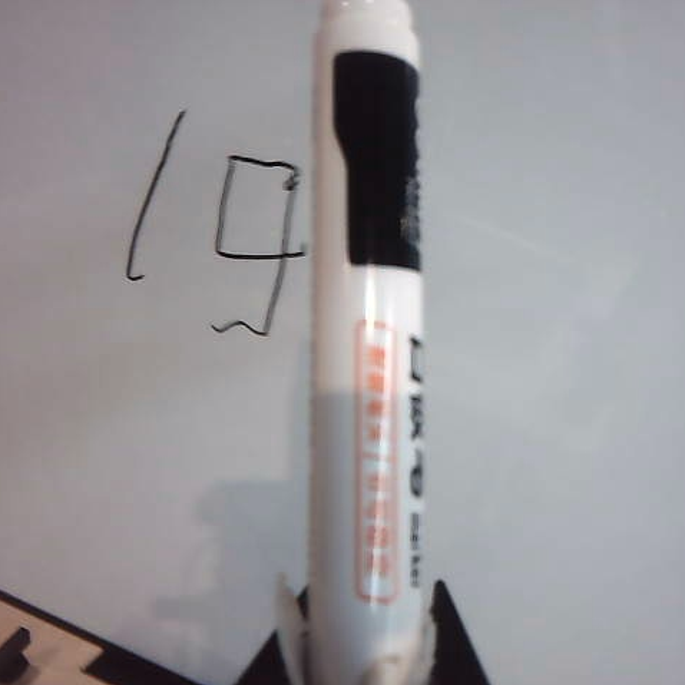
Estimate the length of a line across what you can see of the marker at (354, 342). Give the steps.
Actual span ≈ 1.4 cm
Edge pixels: (314, 342), (422, 342)
Apparent span = 422 - 314 = 108 px
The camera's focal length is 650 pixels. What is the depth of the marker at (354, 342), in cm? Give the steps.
Distance = focal length · actual span / apparent span = 650 · 1.4 / 108 = 8.4 cm
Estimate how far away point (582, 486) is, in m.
0.420
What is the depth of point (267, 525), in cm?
52.8
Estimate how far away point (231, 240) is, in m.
0.414
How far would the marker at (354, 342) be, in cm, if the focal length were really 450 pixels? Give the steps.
Distance = focal length · actual span / apparent span = 450 · 1.4 / 108 = 5.8 cm
